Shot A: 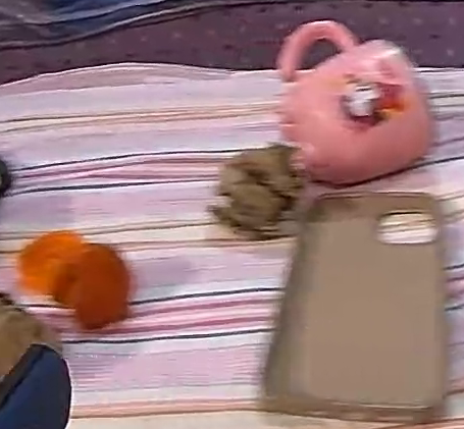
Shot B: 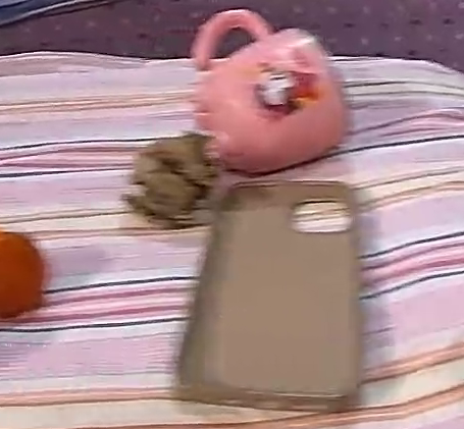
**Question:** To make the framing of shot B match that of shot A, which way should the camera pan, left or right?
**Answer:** Left

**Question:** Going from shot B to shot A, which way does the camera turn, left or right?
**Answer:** Left

